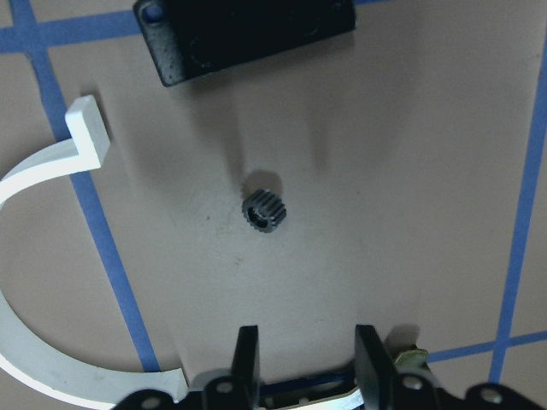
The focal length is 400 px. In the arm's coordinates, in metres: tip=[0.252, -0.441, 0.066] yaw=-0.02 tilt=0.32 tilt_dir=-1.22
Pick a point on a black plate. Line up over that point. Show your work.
Black plate: at (249, 34)
Going straight down, the gripper lands at: (281, 254)
Gap right in the image ≈ -0.013 m
Gap up in the image ≈ 0.117 m
Image right, in the arm's axes = (cos(yaw), sin(yaw)) = (cos(-0.02), sin(-0.02)) = (1.000, -0.020)
Image up, in the arm's axes = (-sin(yaw), cos(yaw)) = (0.020, 1.000)
Move = gap right × image right + gap up × image up = -0.013 × (1.000, -0.020) + 0.117 × (0.020, 1.000) = (-0.011, 0.117) m
Goal = tip + move = (0.252, -0.441) + (-0.011, 0.117) = (0.241, -0.324) m
Distance to move = √((-0.011)² + 0.117²) = 0.118 m
Lined up before moving (within 0.02 m)? 0.118 ≥ 0.02, so no
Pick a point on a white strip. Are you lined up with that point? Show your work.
White strip: at (43, 175)
Going straight down, the gripper lands at: (281, 254)
Gap right in the image ≈ -0.104 m
Gap up in the image ≈ 0.065 m
Image right, in the arm's axes = (cos(yaw), sin(yaw)) = (cos(-0.02), sin(-0.02)) = (1.000, -0.020)
Image up, in the arm's axes = (-sin(yaw), cos(yaw)) = (0.020, 1.000)
Move = gap right × image right + gap up × image up = -0.104 × (1.000, -0.020) + 0.065 × (0.020, 1.000) = (-0.103, 0.067) m
Goal = tip + move = (0.252, -0.441) + (-0.103, 0.067) = (0.149, -0.374) m
Distance to move = √((-0.103)² + 0.067²) = 0.123 m
Lined up (within 0.02 m)? 0.123 ≥ 0.02, so no
